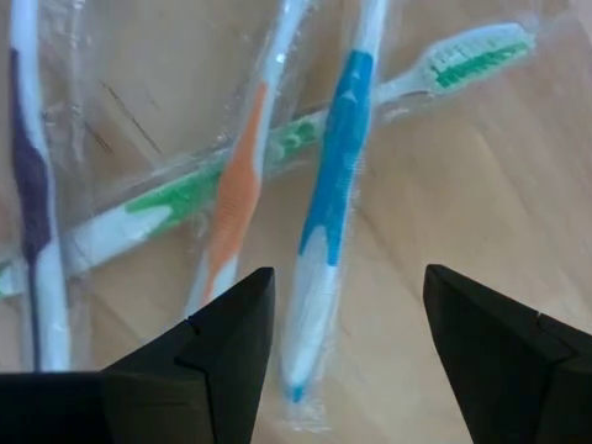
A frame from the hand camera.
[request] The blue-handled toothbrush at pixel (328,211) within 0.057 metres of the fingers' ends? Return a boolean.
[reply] true
